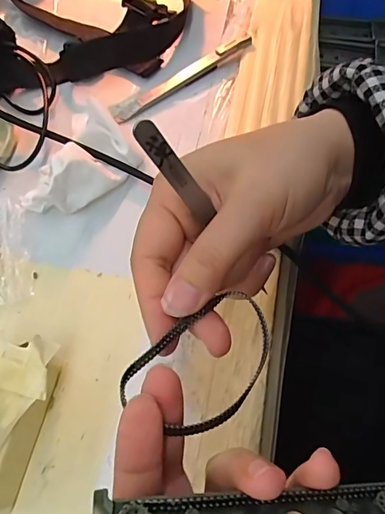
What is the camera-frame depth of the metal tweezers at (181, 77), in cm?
35.9
